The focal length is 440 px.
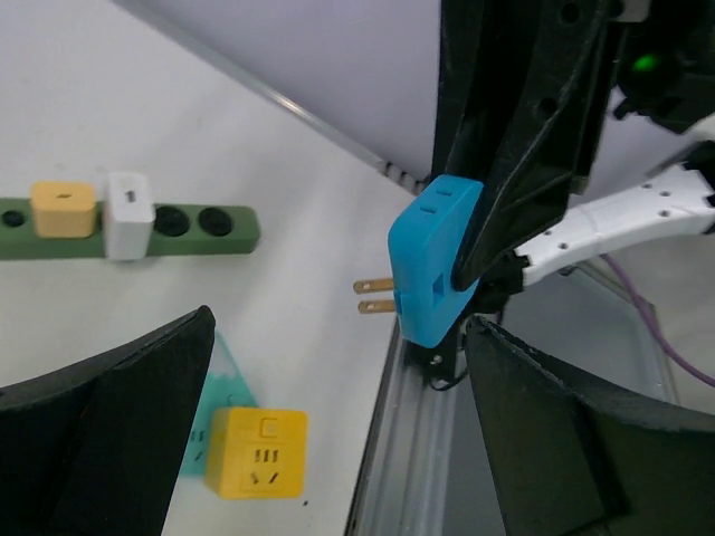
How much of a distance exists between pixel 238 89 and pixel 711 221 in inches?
23.81

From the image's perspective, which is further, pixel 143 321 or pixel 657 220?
pixel 657 220

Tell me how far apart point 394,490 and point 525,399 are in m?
0.385

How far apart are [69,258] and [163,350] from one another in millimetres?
355

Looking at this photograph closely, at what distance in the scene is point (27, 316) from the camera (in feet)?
1.166

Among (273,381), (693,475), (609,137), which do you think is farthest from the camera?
(609,137)

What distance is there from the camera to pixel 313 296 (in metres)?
0.508

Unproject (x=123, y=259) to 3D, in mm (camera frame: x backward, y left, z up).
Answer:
(-420, 225, 11)

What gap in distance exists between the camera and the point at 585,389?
0.084 m

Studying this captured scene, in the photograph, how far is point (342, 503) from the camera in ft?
1.317

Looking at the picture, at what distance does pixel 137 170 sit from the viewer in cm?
48.0

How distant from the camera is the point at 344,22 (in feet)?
2.046

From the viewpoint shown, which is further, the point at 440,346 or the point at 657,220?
the point at 440,346

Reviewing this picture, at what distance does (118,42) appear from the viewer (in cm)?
56.7

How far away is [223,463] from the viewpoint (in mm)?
291

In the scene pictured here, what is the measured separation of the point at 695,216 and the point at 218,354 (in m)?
0.490

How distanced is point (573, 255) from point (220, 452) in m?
0.390

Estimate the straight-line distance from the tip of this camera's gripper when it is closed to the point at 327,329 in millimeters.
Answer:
349

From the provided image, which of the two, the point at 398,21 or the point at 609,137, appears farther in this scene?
the point at 609,137

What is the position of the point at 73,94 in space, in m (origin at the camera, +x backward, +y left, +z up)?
(-0.489, 0.320, 0.200)

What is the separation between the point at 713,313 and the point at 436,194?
106.2 cm

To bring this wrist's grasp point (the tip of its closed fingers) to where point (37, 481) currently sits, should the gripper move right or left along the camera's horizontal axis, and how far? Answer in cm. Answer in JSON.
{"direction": "left", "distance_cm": 4.4}

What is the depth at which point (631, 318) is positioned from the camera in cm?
85.9

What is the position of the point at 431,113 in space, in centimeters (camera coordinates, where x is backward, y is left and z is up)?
(-69.5, -12.1, 25.1)

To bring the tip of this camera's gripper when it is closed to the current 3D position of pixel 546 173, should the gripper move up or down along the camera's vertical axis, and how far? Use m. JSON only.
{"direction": "up", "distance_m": 0.062}

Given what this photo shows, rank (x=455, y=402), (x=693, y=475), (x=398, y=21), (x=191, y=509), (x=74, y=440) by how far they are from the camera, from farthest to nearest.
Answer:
(x=398, y=21)
(x=455, y=402)
(x=191, y=509)
(x=74, y=440)
(x=693, y=475)

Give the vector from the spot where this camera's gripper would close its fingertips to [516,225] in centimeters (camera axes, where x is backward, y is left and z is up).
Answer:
(-5.6, -8.2, 3.9)
